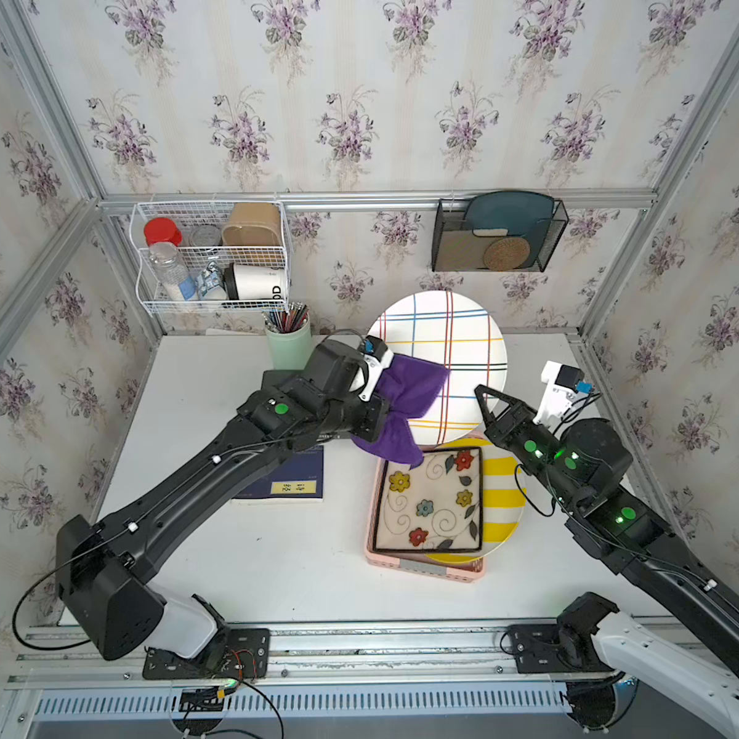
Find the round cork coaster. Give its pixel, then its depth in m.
(504, 253), 0.988 m
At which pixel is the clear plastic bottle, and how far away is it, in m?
(168, 274), 0.935 m
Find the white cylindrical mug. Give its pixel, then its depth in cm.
(242, 282), 96.0 cm
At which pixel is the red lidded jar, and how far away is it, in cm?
(157, 230), 93.7 cm
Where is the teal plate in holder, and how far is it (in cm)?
(521, 214), 93.9 cm
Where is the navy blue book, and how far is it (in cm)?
(298, 476), 95.2 cm
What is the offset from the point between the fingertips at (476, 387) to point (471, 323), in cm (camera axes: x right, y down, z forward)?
-0.4, -10.0, 1.7
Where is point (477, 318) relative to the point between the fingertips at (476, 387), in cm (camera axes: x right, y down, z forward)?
0.4, -10.8, 1.3
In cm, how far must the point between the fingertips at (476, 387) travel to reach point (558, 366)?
12.2
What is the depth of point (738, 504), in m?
0.780
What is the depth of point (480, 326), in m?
0.700
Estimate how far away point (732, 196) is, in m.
0.807
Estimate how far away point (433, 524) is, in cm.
84.4
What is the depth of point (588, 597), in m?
0.689
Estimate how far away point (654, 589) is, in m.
0.490
